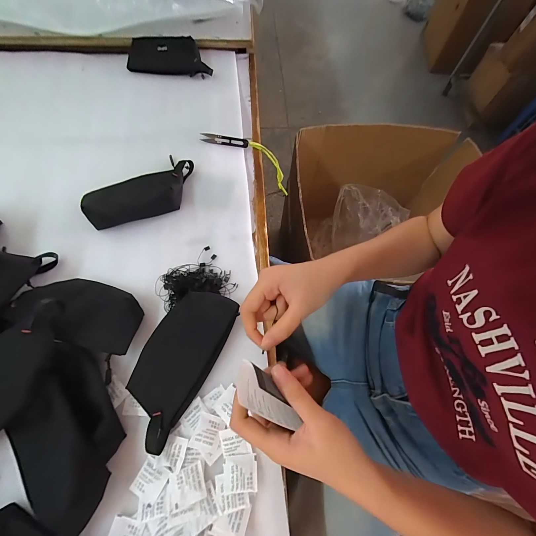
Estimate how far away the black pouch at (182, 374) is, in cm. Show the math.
Edge pixels: (232, 299), (145, 451)
Physical size ≈ 25.9 cm
Apparent size = √((232 - 145)² + (451 - 299)²) = 175 px
Focal length ≈ 250 px
Depth = focal length · physical size / apparent size = 250 · 25.9 / 175 = 37.0 cm
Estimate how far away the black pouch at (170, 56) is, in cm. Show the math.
Edge pixels: (126, 68), (211, 69)
Physical size ≈ 21.3 cm
Apparent size = √((211 - 126)² + (69 - 68)²) = 85 px
Depth = focal length · physical size / apparent size = 250 · 21.3 / 85 = 62.6 cm
